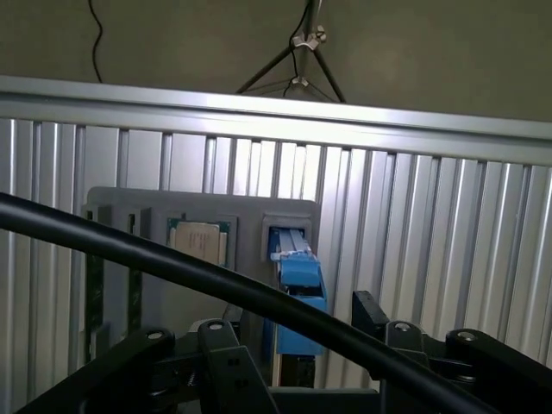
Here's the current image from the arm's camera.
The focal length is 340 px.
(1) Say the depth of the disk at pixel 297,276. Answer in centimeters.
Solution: It's 13.9 cm away.
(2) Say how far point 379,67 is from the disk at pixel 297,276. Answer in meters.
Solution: The distance is about 1.179 m.
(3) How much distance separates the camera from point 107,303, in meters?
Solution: That's 0.308 m.
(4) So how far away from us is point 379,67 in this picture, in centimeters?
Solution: Around 114.4 cm.
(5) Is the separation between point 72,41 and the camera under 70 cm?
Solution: No
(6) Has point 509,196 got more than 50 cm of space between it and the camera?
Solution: No
